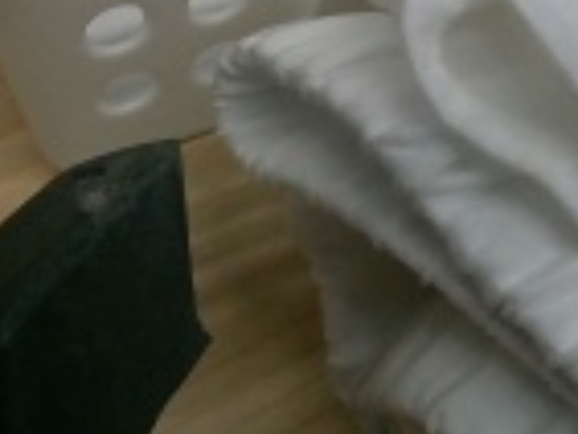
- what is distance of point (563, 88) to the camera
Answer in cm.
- About 8.8 cm
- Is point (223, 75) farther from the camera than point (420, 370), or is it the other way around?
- Point (223, 75)
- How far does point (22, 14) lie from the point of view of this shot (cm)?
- About 11.9 cm
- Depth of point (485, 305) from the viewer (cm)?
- About 8.6 cm
